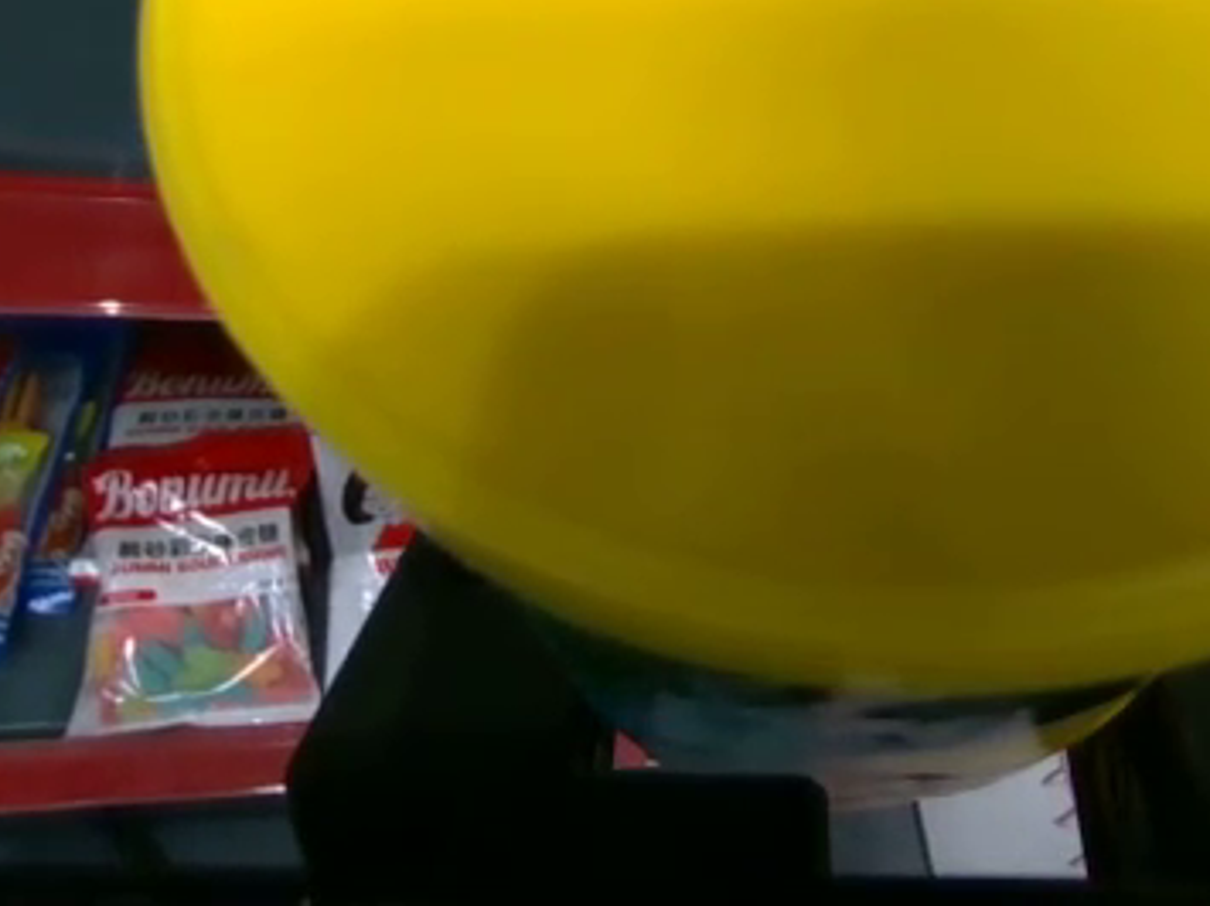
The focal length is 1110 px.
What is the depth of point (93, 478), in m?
0.665
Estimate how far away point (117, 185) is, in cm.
30.4
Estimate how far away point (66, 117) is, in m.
0.317
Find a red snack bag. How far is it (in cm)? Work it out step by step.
Location: (195, 648)
Endpoints: (184, 443), (193, 722)
Span in the image = sqrt((193 - 184)^2 + (722 - 443)^2) = 279 px
Physical span ≈ 16.2 cm
Distance from the camera = focal length * physical span / span in the image = 1110 * 16.2 / 279 = 64.5 cm
